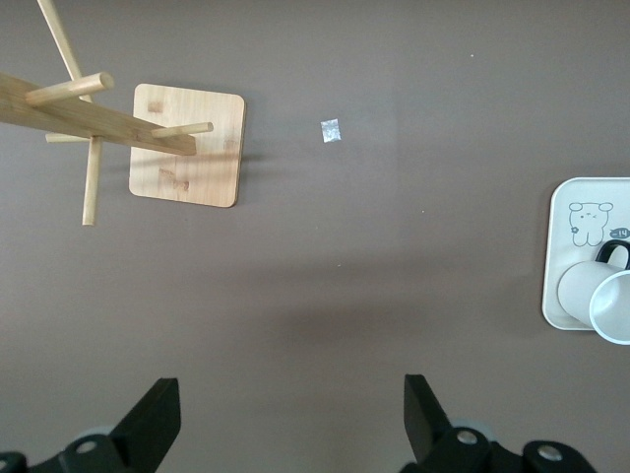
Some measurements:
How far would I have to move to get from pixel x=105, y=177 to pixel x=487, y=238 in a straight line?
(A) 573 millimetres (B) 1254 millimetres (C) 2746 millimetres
A
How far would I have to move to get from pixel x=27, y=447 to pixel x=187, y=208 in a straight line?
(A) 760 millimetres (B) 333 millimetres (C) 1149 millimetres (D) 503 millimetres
D
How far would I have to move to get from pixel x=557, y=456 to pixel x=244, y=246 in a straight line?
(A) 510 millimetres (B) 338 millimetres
A
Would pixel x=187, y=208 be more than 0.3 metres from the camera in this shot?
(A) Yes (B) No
A
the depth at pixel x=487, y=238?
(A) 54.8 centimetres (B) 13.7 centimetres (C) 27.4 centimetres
A
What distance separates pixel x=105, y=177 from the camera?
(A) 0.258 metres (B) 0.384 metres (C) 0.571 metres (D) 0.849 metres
C
